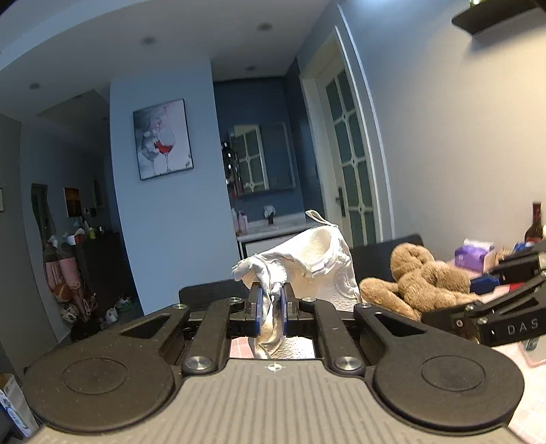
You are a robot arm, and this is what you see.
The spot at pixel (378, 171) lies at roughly 1301 mm from the camera.
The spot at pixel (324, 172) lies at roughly 2051 mm from the camera.
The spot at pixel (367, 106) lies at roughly 1244 mm from the camera.
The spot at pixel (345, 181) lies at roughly 1933 mm from the camera.
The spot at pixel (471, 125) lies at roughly 665 mm from the camera.
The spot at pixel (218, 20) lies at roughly 1273 mm from the camera.
